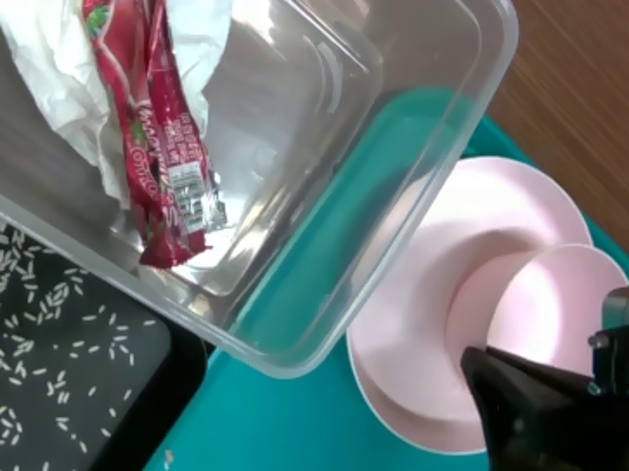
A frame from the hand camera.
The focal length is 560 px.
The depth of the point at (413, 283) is 36.1 cm.
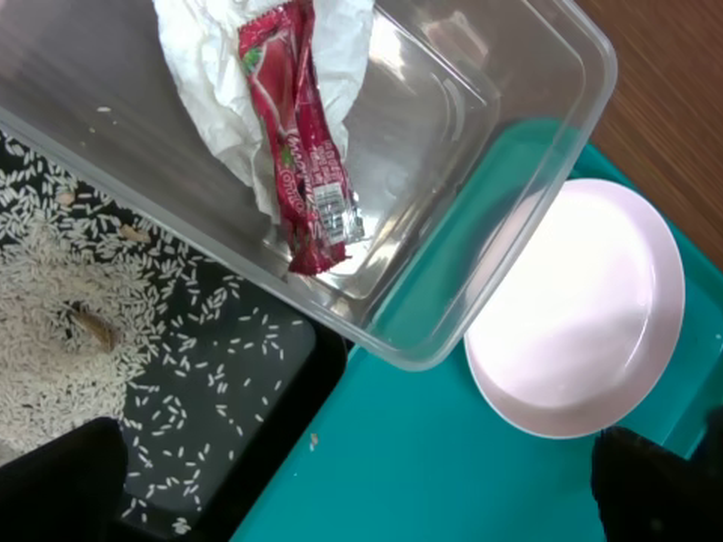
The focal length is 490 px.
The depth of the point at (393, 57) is 30.2 cm.
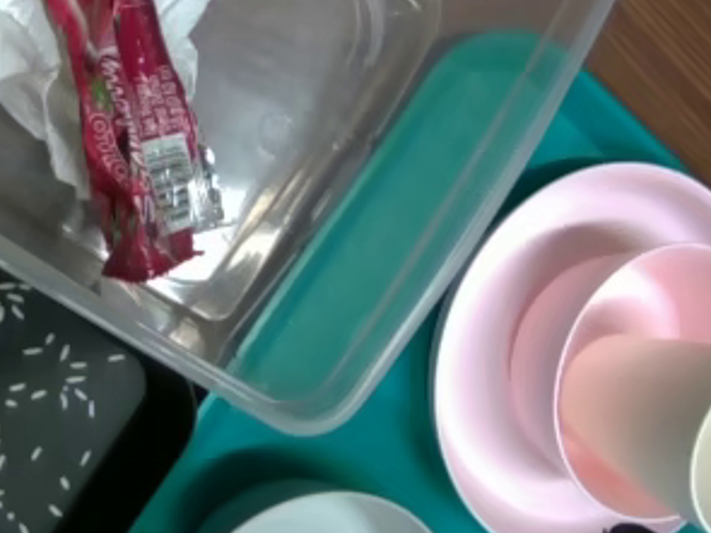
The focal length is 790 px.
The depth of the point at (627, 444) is 32.8 cm.
